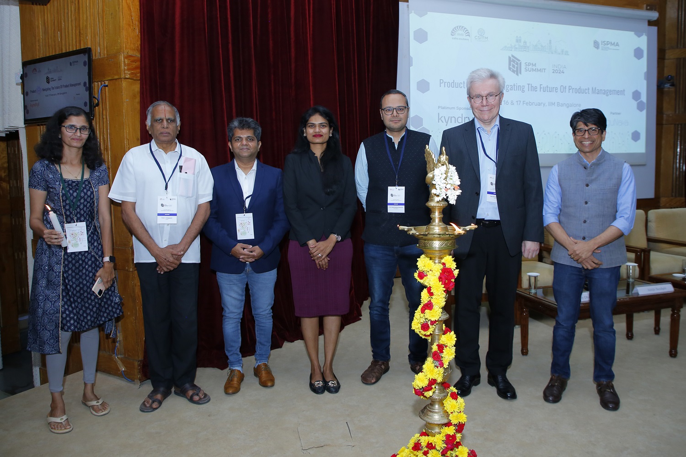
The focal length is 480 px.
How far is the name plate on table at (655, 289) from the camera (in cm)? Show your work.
Endpoints: (632, 291), (673, 286)
Physical span ≈ 29.2 cm
Span in pixels = √((673 − 632)² + (291 − 286)²) = 41 px
Distance from the camera = focal length × physical span ÷ span in pixels = 480 × 29.2 ÷ 41 = 341.9 cm
